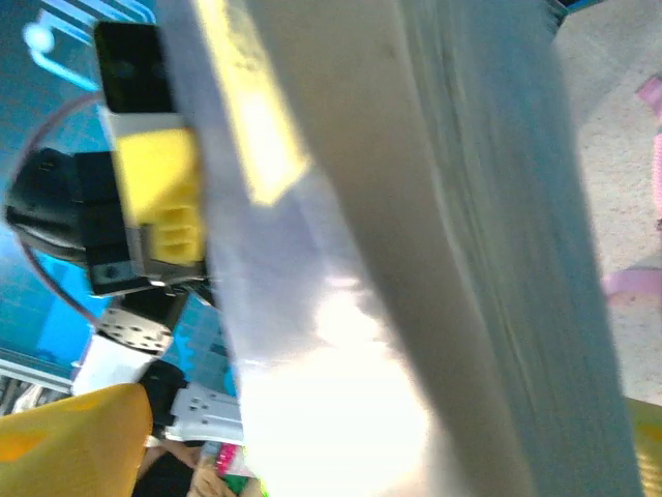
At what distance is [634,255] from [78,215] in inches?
18.96

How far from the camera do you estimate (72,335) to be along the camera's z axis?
2.326 feet

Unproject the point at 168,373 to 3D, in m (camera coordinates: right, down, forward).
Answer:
(-0.196, 0.144, 0.481)

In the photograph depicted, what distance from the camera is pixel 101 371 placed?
377 mm

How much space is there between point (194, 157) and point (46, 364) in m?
0.768

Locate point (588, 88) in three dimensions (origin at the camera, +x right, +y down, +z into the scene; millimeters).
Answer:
(367, -236, 576)

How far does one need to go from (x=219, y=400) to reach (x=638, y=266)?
49.1 centimetres

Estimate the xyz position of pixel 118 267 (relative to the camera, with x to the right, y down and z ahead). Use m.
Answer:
(-0.102, 0.007, 0.191)

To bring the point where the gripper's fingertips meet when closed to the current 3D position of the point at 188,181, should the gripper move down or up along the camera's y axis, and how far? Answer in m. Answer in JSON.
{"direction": "up", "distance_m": 0.058}

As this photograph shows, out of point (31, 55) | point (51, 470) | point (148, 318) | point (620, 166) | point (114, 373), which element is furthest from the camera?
point (31, 55)

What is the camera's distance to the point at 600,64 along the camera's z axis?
22.61 inches

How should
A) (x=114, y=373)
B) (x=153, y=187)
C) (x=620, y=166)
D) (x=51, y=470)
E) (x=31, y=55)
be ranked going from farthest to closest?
(x=31, y=55), (x=620, y=166), (x=114, y=373), (x=153, y=187), (x=51, y=470)

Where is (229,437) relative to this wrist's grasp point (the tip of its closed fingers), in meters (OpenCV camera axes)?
(-0.129, 0.193, 0.403)

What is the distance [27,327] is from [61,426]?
0.789 metres

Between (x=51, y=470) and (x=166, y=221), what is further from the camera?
(x=166, y=221)

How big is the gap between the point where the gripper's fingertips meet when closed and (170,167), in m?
0.092

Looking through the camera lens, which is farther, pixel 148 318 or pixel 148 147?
pixel 148 318

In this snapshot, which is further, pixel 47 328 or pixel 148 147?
pixel 47 328

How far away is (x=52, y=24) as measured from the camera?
627 mm

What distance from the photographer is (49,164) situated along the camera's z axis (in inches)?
9.43

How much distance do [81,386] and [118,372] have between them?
69mm

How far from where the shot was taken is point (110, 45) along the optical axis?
0.186 metres

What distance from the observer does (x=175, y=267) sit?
0.577 feet

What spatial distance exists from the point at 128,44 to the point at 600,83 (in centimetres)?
61.2

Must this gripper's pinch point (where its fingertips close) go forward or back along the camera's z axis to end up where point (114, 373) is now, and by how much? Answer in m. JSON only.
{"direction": "forward", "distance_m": 0.284}

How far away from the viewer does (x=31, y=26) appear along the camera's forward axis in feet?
2.047

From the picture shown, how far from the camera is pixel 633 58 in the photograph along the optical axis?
522 mm
